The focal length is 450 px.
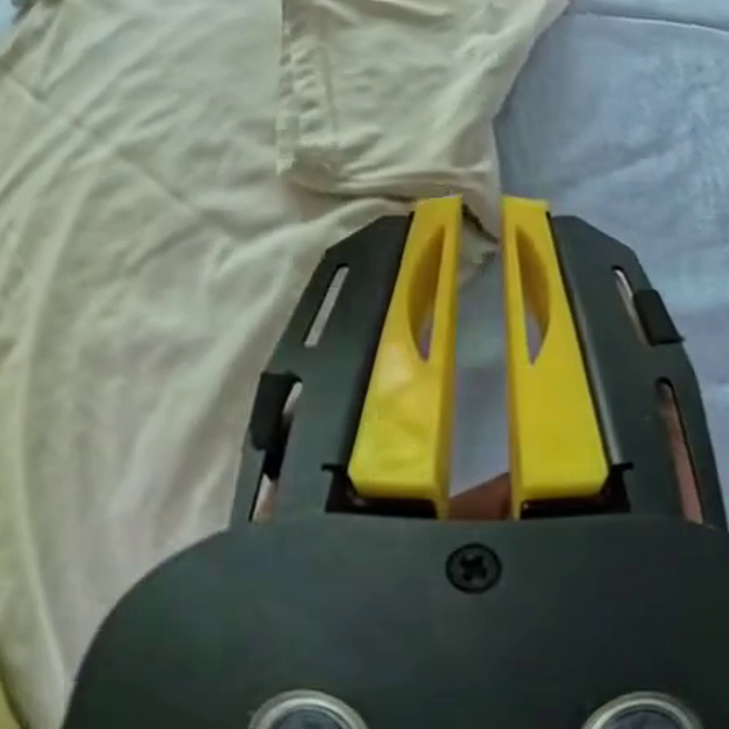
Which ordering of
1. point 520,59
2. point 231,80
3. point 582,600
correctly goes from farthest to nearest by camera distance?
point 231,80 > point 520,59 > point 582,600

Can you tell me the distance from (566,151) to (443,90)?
0.110 m

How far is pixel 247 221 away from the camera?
1.013 feet

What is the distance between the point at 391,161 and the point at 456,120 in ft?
0.191

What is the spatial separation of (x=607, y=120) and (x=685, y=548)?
353 millimetres

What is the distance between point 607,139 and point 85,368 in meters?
0.422

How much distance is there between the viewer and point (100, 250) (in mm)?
325

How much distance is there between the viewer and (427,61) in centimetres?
31.6

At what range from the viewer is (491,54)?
293 mm

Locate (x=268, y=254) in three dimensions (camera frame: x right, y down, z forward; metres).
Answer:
(-0.065, -0.070, 0.298)

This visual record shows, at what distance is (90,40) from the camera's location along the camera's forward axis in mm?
406

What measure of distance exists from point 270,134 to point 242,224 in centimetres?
8.1

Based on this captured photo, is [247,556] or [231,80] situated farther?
[231,80]

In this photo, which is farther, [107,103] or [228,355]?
[107,103]

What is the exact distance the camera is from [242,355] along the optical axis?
284mm

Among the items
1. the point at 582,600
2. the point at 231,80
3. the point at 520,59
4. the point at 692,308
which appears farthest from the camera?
the point at 231,80

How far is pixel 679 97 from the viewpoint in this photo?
27.6cm

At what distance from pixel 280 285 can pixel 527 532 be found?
25.6cm

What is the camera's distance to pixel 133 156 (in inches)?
13.50

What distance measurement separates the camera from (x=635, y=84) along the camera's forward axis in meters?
0.286

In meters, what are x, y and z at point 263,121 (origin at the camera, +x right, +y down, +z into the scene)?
(-0.089, -0.185, 0.329)

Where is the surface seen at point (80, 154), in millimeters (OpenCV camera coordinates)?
(-272, -165, 357)

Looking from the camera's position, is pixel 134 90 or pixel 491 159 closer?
pixel 491 159
